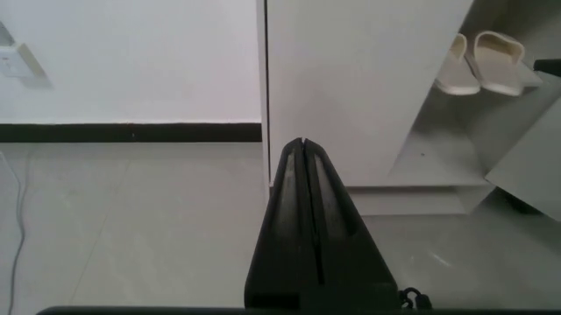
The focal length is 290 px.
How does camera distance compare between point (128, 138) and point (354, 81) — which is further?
point (128, 138)

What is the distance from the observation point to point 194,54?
28.16 inches

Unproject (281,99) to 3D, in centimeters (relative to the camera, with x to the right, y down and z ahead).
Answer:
(0.5, -10.0, 47.0)

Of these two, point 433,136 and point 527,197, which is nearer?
point 527,197

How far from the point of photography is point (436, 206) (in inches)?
31.08

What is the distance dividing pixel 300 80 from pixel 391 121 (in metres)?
0.194

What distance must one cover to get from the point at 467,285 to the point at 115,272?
2.803ft

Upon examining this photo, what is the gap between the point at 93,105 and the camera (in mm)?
813

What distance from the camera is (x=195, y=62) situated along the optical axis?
2.397 ft

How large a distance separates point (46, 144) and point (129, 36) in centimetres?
49.7

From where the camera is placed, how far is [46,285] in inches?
25.95

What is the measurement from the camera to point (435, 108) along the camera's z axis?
80.6 centimetres

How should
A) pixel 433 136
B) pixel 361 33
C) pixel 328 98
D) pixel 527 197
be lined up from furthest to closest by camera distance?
pixel 433 136 → pixel 527 197 → pixel 328 98 → pixel 361 33

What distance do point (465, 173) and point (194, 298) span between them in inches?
27.94

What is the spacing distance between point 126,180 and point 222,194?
0.935 ft

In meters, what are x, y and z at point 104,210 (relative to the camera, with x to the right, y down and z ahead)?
(-0.473, 0.138, 0.771)

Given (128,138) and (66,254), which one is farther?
(128,138)

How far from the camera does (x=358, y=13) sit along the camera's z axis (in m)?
0.375

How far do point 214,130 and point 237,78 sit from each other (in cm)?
19.3

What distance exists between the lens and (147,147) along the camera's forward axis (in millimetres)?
892

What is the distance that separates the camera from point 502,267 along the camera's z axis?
718mm

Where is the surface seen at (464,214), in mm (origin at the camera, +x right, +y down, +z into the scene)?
(525, 156, 800)

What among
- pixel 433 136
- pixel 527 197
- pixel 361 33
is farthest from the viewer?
pixel 433 136
